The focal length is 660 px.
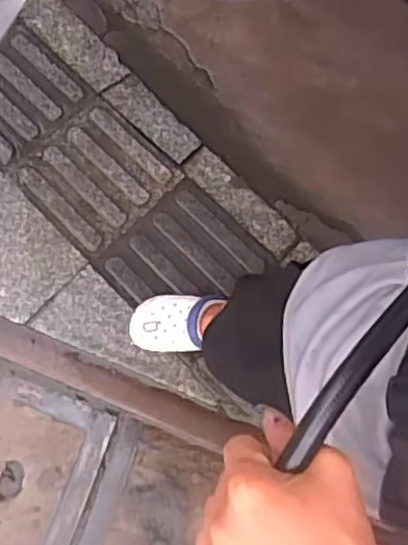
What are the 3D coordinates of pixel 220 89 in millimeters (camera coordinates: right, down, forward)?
(39, -428, 1494)

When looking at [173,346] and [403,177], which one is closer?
[173,346]

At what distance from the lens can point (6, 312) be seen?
4.537 ft

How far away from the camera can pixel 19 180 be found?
143.3cm

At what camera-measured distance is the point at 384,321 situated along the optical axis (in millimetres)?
436

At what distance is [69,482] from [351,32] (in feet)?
3.762

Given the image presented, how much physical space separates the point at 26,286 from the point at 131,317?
0.241 m

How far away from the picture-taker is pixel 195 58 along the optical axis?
59.61 inches

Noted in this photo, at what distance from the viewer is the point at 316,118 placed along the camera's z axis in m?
1.502

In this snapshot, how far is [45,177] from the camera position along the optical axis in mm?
1435

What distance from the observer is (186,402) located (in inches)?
54.71

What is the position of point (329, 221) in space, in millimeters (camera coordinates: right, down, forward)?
(273, -118, 1474)

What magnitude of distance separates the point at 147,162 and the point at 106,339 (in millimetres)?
393

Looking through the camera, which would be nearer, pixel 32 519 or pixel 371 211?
pixel 32 519

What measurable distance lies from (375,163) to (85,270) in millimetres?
695

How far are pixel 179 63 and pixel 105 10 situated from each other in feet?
0.742

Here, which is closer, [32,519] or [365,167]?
[32,519]

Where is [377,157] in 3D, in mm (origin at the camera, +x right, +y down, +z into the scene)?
(395, -267, 1519)

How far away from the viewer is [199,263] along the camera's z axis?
4.700 ft

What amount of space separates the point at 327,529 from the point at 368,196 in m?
1.197

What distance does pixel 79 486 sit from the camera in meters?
1.338
